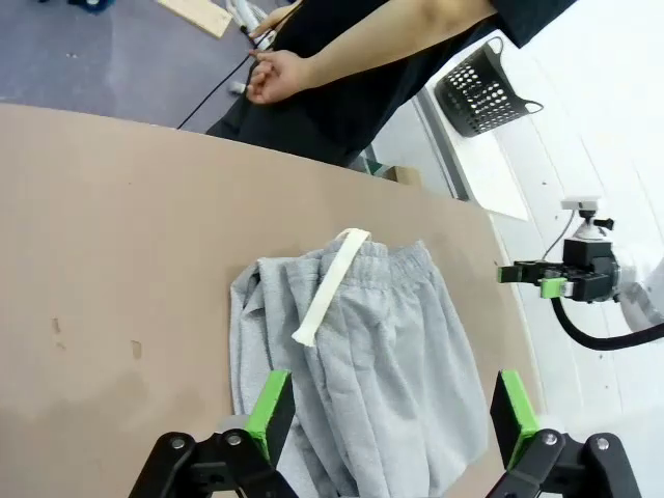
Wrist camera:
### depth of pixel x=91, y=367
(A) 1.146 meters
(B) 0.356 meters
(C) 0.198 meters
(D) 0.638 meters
C

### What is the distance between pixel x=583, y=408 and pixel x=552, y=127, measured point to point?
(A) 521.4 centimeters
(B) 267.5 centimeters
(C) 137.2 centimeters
C

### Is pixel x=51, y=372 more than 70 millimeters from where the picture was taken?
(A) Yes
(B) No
A

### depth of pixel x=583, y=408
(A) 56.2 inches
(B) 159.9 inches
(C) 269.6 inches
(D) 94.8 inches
A

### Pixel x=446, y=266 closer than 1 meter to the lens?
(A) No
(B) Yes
B

